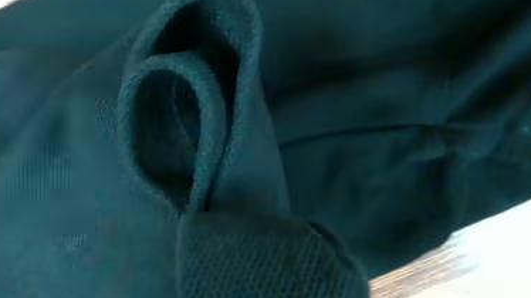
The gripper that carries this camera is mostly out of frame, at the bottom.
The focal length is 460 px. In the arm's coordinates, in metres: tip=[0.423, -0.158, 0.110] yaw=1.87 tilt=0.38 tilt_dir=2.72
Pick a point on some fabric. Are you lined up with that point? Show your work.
Fabric: pixel (181, 148)
Going straight down, the gripper lands at: (272, 290)
Error right in the picture: about -0.016 m
Error up in the picture: about 0.024 m
Picture right, in the arm's axes = (cos(yaw), sin(yaw)) = (cos(1.87), sin(1.87)) = (-0.295, 0.956)
Picture up, in the arm's axes = (-sin(yaw), cos(yaw)) = (-0.956, -0.295)
Move = error right * picture right + error up * picture up = -0.016 * (-0.295, 0.956) + 0.024 * (-0.956, -0.295) = (-0.018, -0.022) m
Target = tip + move = (0.423, -0.158) + (-0.018, -0.022) = (0.405, -0.180) m
Distance to move = sqrt((-0.018)^2 + (-0.022)^2) = 0.028 m
Lined up (within 0.02 m)? 0.028 >= 0.02, so no
